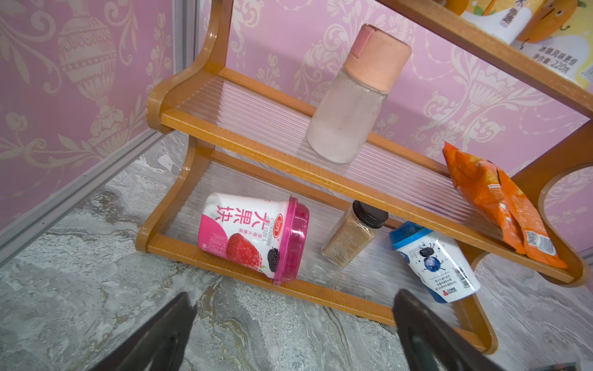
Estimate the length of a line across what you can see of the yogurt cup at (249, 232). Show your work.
Physical size ≈ 11.3 cm
Edges: (200, 222), (304, 244)
Size in the image = √((304 - 200)² + (244 - 222)²) = 106 px
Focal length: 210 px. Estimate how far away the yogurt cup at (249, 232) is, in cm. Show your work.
Distance from the camera = focal length · physical size / size in the image = 210 · 11.3 / 106 = 22.4 cm
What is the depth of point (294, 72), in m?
0.46
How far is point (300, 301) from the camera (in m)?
0.27
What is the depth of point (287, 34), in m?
0.42
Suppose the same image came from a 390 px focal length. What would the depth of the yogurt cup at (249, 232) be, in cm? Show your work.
Distance from the camera = focal length · physical size / size in the image = 390 · 11.3 / 106 = 41.6 cm
